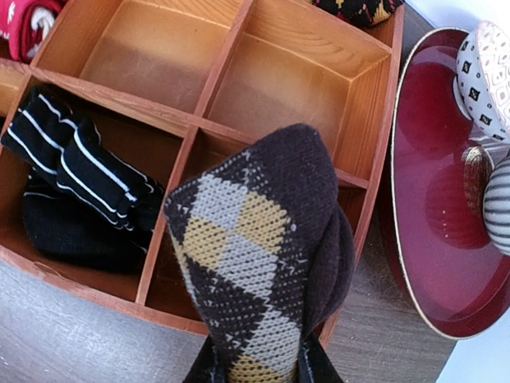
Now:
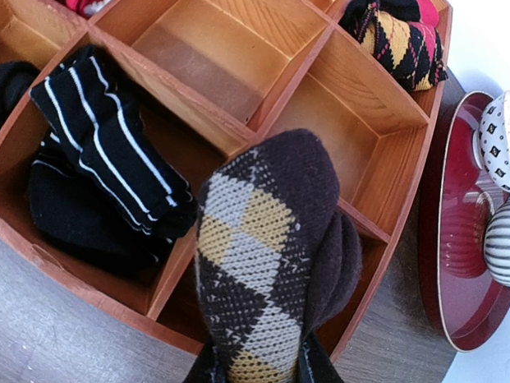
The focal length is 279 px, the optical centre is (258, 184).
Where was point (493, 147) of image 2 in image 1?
[472, 89]
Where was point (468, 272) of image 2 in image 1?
[464, 243]
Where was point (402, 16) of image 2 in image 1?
out of view
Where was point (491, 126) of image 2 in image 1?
[465, 64]
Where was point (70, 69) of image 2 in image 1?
moved
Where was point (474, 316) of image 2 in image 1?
[479, 294]
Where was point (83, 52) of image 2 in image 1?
moved
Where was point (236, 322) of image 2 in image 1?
on the gripper
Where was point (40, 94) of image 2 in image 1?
moved
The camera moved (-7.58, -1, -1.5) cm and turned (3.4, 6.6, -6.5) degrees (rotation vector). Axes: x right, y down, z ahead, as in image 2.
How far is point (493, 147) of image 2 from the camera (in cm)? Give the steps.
Same point in image 1: (472, 89)
Lens distortion: too large to triangulate
Depth by eye ≈ 20.5 cm
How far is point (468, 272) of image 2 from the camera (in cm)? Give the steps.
Same point in image 1: (464, 243)
Lens distortion: too large to triangulate
Depth by eye ≈ 24.3 cm
